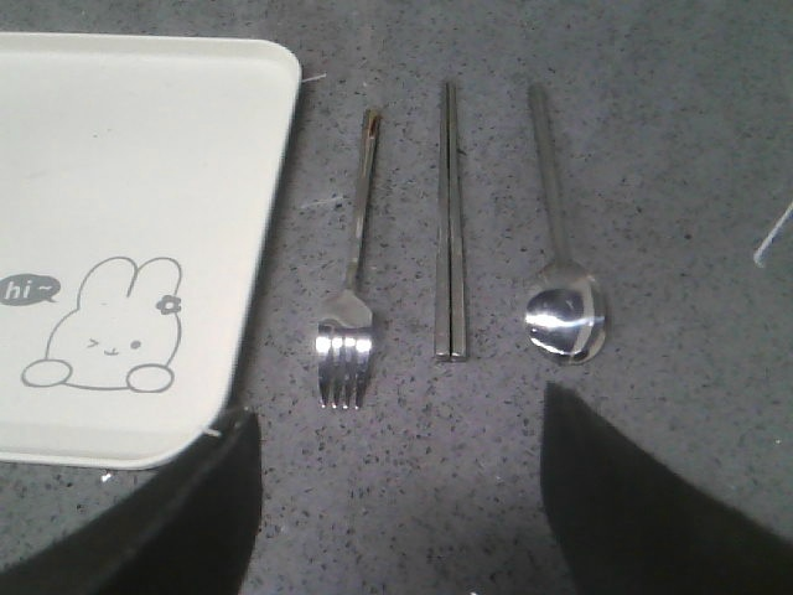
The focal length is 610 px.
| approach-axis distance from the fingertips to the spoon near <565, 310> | 16.5 centimetres |
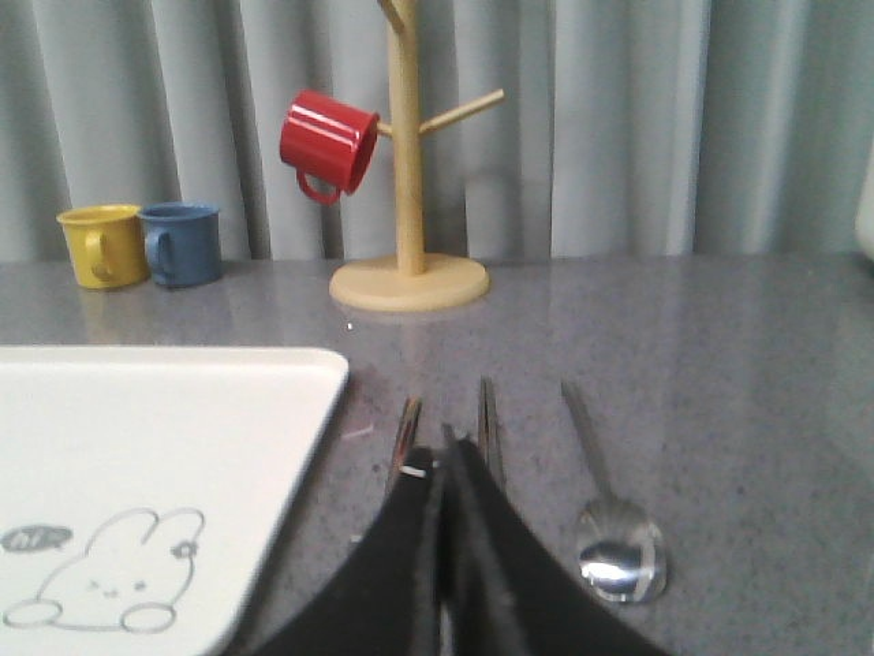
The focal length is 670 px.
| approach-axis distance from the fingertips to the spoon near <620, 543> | 13.7 centimetres |
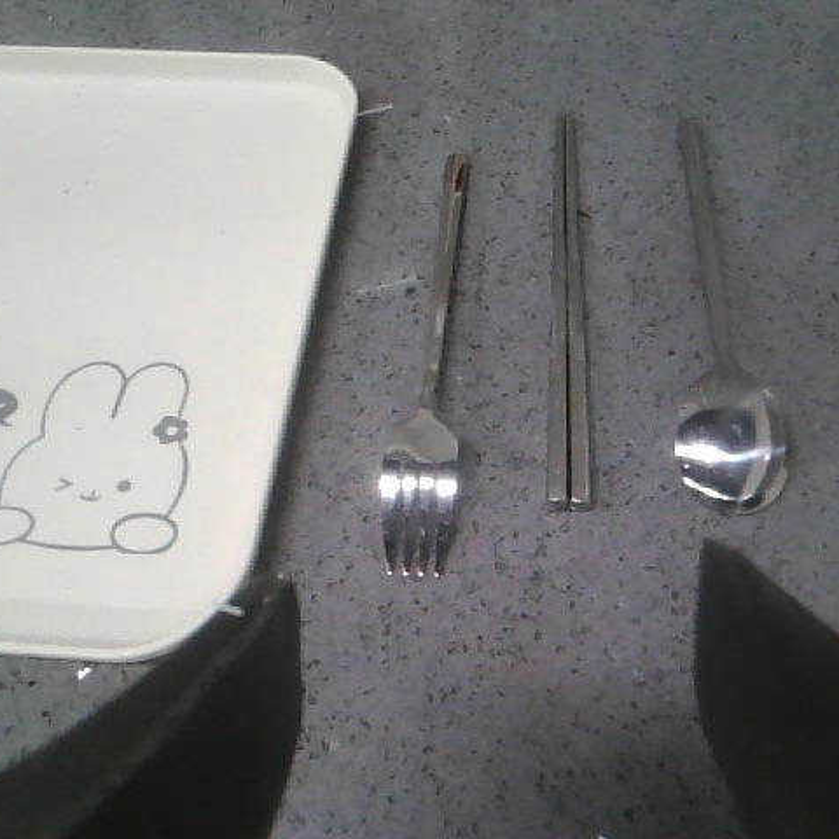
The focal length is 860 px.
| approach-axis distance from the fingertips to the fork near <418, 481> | 15.1 centimetres |
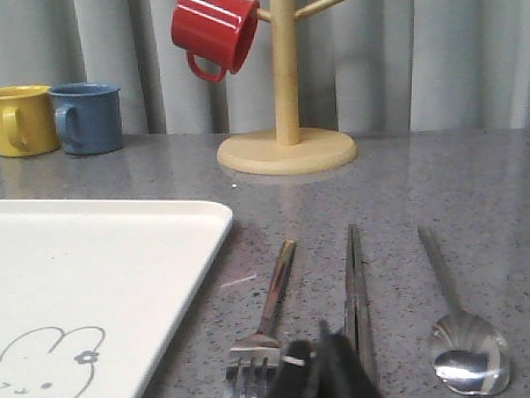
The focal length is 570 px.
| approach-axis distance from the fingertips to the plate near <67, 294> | 20.6 centimetres |
